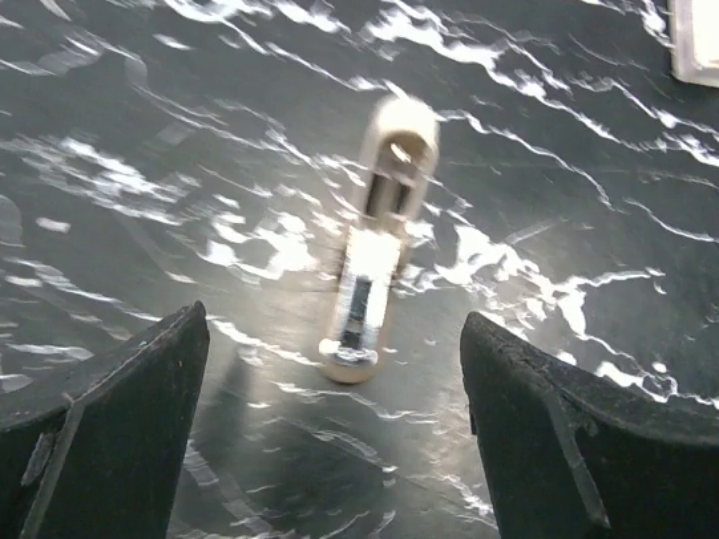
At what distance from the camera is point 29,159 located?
0.748 ft

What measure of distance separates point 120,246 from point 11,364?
0.215ft

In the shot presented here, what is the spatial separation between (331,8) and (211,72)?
0.226ft

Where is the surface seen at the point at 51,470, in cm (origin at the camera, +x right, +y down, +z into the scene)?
(-4.3, 2.8, 7.0)

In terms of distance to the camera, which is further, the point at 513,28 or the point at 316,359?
the point at 513,28

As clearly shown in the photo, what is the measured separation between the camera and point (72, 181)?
228 millimetres

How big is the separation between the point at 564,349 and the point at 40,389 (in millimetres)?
208

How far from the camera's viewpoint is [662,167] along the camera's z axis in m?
0.258

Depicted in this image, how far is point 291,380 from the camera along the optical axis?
0.723ft

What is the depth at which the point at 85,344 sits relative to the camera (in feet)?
0.704

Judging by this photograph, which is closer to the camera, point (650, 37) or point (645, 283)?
point (645, 283)

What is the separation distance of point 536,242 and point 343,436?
123 millimetres

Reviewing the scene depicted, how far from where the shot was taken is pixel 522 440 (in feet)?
0.330

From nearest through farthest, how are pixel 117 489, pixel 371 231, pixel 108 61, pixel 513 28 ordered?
1. pixel 117 489
2. pixel 371 231
3. pixel 108 61
4. pixel 513 28

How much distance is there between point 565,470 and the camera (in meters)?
0.082

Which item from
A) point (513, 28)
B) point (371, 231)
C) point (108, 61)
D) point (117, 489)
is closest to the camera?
point (117, 489)

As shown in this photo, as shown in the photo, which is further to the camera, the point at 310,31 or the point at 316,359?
the point at 310,31

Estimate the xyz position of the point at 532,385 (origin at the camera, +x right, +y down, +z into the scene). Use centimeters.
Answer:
(3.1, 2.1, 9.5)

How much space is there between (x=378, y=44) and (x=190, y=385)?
19.5cm

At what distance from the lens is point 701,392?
0.237 m

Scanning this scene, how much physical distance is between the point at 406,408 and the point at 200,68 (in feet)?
0.604

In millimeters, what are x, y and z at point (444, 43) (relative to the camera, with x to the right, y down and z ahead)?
(43, -114, 260)

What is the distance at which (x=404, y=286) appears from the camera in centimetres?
23.3
